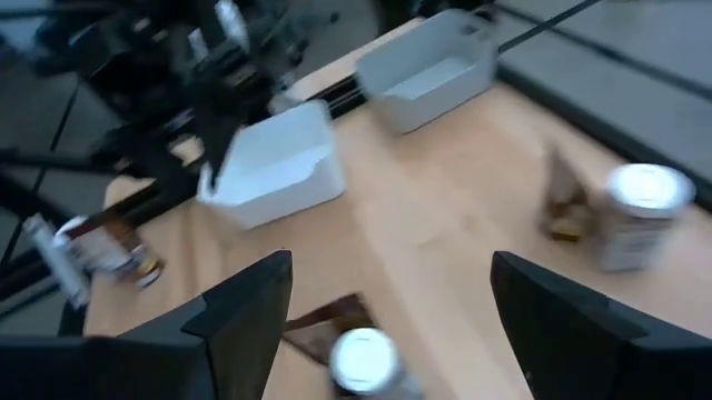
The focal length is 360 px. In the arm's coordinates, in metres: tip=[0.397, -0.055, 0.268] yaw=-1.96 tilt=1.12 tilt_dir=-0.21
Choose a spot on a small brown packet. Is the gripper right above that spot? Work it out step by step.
Small brown packet: pixel (567, 209)
Spot straight below the gripper: below the picture
Offset right in the picture: about 0.119 m
Offset up in the picture: about 0.166 m
Picture right, in the arm's axes = (cos(yaw), sin(yaw)) = (cos(-1.96), sin(-1.96)) = (-0.379, -0.925)
Picture up, in the arm's axes = (-sin(yaw), cos(yaw)) = (0.925, -0.379)
Move = offset right * picture right + offset up * picture up = 0.119 * (-0.379, -0.925) + 0.166 * (0.925, -0.379) = (0.108, -0.173) m
New position = tip + move = (0.397, -0.055) + (0.108, -0.173) = (0.505, -0.228) m
Length of the move = sqrt(0.108^2 + (-0.173)^2) = 0.204 m
Lined up (within 0.02 m)? 0.204 >= 0.02, so no
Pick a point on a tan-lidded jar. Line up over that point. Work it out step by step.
Tan-lidded jar: pixel (651, 190)
Spot straight below the gripper: below the picture
Offset right in the picture: about 0.161 m
Offset up in the picture: about 0.127 m
Picture right, in the arm's axes = (cos(yaw), sin(yaw)) = (cos(-1.96), sin(-1.96)) = (-0.379, -0.925)
Picture up, in the arm's axes = (-sin(yaw), cos(yaw)) = (0.925, -0.379)
Move = offset right * picture right + offset up * picture up = 0.161 * (-0.379, -0.925) + 0.127 * (0.925, -0.379) = (0.056, -0.197) m
New position = tip + move = (0.397, -0.055) + (0.056, -0.197) = (0.453, -0.252) m
Length of the move = sqrt(0.056^2 + (-0.197)^2) = 0.205 m
Already lined up (within 0.02 m)? 0.205 >= 0.02, so no
